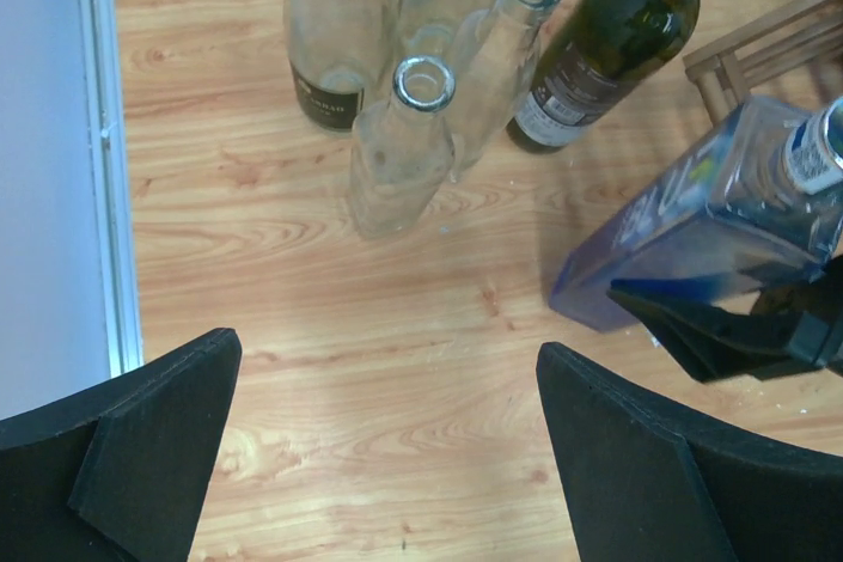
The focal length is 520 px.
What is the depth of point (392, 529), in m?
0.464
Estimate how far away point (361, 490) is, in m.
0.466
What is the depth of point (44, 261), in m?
0.404
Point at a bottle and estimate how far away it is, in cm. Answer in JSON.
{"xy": [630, 24], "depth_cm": 31.7}
